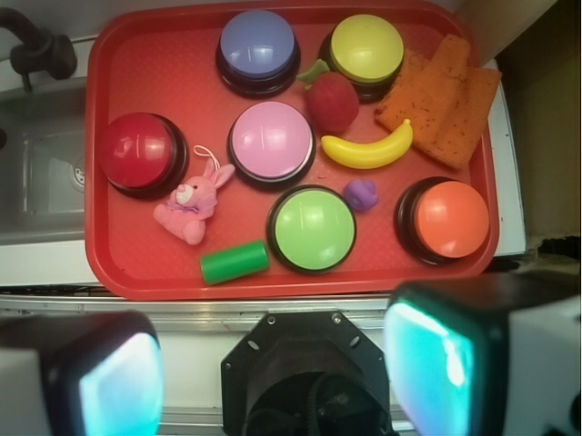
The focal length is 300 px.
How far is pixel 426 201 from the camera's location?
0.902 ft

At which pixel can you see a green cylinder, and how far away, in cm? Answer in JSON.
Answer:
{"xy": [235, 262], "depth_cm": 27.4}

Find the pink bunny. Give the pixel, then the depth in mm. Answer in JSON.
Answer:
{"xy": [188, 204], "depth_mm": 271}

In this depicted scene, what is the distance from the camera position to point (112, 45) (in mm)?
307

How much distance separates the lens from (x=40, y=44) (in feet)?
0.876

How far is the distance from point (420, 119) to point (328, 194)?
0.126 m

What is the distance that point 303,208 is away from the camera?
0.273 m

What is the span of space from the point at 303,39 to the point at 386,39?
8.8 centimetres

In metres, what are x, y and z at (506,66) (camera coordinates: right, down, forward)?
(0.264, -0.178, 0.314)

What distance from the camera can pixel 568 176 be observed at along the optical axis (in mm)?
259

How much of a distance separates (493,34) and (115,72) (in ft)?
1.334

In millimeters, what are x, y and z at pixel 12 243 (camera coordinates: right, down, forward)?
(-280, 23, 295)

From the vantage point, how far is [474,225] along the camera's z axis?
0.902 feet

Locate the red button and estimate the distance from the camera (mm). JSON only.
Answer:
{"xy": [142, 153], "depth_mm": 271}

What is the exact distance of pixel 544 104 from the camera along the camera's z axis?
27.7 centimetres

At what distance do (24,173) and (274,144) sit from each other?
0.272 metres

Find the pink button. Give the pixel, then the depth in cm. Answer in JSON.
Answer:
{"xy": [270, 142], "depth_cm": 27.3}

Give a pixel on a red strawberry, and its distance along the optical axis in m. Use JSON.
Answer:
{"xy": [330, 102], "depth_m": 0.271}

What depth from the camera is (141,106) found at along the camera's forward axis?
0.307 metres
